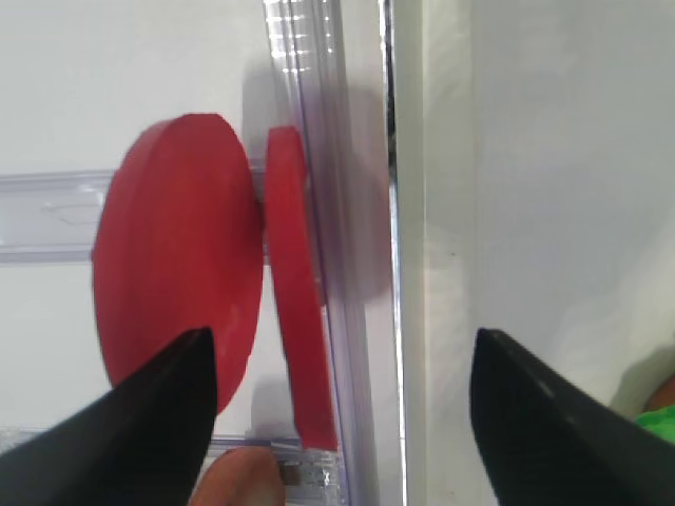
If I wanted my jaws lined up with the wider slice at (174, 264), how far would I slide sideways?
left 0.036 meters
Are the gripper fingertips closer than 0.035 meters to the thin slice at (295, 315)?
yes
